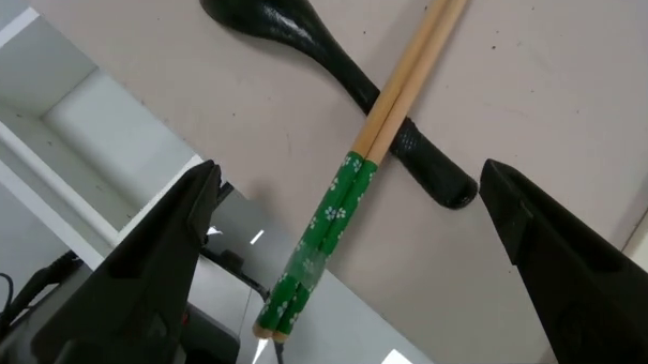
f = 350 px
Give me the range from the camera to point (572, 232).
84 mm.
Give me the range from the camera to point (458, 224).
178 mm.
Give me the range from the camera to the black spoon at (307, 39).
156 mm.
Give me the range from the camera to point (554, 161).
187 mm.
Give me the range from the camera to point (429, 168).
161 mm.
